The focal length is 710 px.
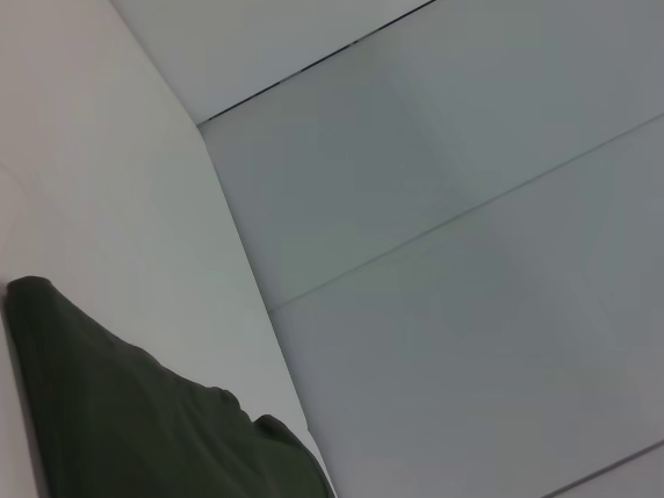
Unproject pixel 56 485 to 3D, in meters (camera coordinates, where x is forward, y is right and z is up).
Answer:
(0.306, -0.120, -0.103)

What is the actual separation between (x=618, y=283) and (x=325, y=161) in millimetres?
473

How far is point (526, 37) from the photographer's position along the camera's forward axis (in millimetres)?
1147

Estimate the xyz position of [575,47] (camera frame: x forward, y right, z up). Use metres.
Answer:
(1.118, 0.374, 0.312)

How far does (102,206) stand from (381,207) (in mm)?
591

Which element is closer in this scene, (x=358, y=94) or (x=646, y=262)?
(x=646, y=262)

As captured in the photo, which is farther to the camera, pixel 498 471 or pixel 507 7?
pixel 507 7

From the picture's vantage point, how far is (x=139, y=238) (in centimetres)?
60.2

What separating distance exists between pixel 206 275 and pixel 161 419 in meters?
0.436

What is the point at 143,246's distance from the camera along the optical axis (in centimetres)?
60.2

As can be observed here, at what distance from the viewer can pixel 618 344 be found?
0.897 metres

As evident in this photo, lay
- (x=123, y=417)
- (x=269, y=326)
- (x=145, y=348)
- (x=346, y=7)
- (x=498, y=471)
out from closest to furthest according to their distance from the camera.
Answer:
1. (x=123, y=417)
2. (x=145, y=348)
3. (x=498, y=471)
4. (x=269, y=326)
5. (x=346, y=7)

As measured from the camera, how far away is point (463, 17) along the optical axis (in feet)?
3.913

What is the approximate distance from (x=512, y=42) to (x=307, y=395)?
0.647 metres

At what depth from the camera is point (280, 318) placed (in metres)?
1.041

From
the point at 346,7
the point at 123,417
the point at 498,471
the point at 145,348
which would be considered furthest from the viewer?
the point at 346,7

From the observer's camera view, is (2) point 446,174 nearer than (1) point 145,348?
No

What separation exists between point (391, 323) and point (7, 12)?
622 millimetres

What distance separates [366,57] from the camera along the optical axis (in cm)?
120.9

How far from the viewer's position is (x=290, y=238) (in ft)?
3.607

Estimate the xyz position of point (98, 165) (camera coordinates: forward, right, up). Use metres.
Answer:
(0.592, -0.197, 0.070)

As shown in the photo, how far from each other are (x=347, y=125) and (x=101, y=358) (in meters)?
0.865

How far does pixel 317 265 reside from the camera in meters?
1.066
